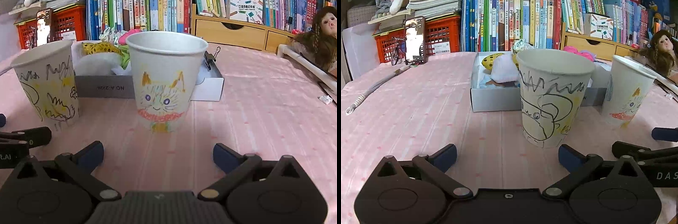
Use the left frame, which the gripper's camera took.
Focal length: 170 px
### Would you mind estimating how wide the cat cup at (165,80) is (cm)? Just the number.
5.9

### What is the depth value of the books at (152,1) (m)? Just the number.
0.515

